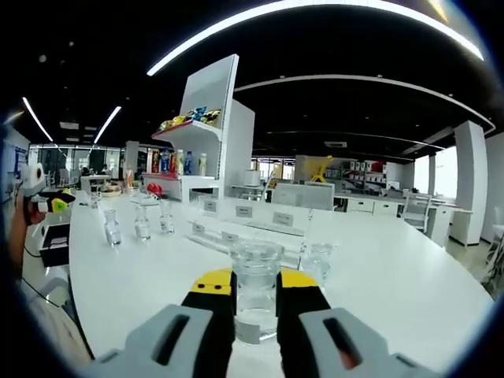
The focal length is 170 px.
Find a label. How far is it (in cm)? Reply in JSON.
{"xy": [280, 218], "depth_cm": 38.9}
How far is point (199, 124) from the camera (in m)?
1.017
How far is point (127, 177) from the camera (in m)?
1.036
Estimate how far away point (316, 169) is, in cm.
263.0
